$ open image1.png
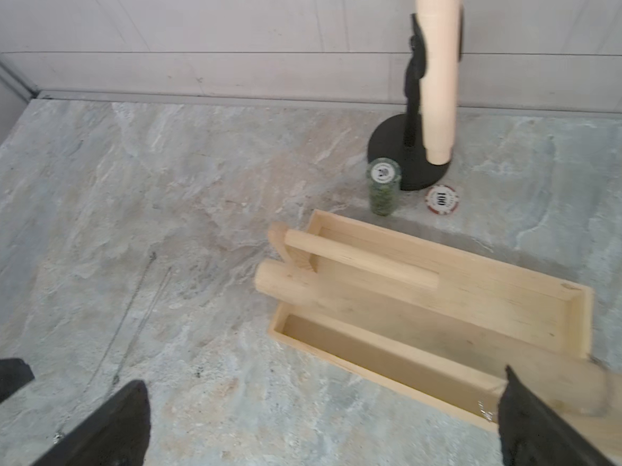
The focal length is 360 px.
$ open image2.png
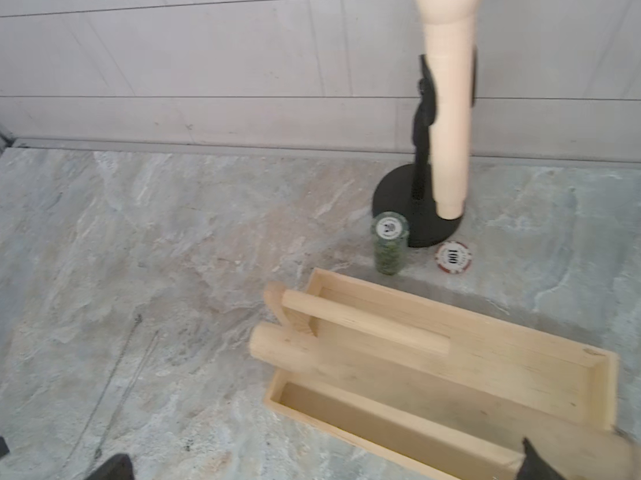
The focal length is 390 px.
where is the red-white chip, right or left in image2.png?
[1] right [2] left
1
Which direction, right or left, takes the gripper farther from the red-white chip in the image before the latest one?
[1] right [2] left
2
